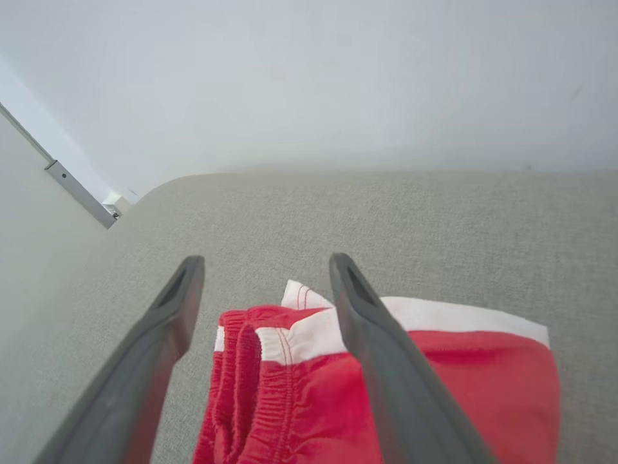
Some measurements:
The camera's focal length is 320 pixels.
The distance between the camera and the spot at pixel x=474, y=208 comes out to 0.269 meters.
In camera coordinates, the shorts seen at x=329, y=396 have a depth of 0.149 meters.
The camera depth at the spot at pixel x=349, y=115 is 0.479 meters.
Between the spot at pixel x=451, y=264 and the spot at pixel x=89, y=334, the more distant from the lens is the spot at pixel x=89, y=334.
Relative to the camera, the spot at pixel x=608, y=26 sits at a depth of 0.310 meters.
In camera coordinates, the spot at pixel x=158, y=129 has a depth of 0.689 meters.
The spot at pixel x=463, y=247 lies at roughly 0.239 meters from the camera.
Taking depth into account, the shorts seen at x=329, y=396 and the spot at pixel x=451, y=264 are 0.134 meters apart.
